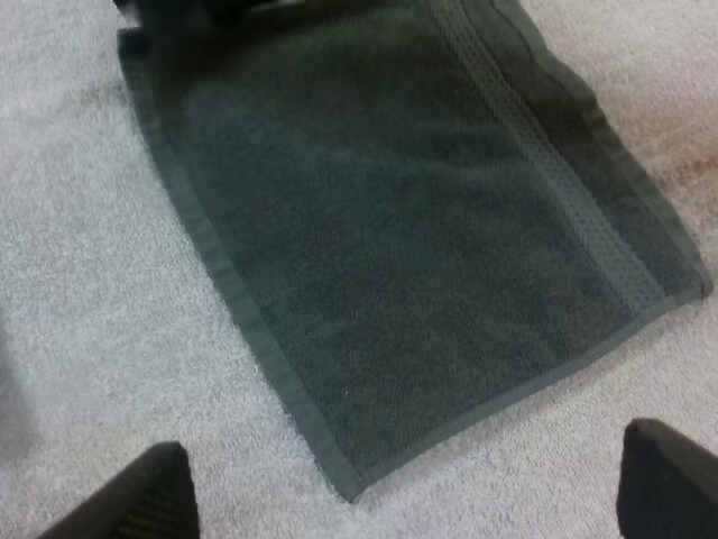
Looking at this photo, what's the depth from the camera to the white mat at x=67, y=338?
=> about 32.3 centimetres
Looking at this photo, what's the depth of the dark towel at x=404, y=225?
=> about 37.9 centimetres
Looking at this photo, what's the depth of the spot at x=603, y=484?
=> about 34.7 centimetres
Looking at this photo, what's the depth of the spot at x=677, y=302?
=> about 39.7 centimetres
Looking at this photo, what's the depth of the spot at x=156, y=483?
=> about 8.5 centimetres
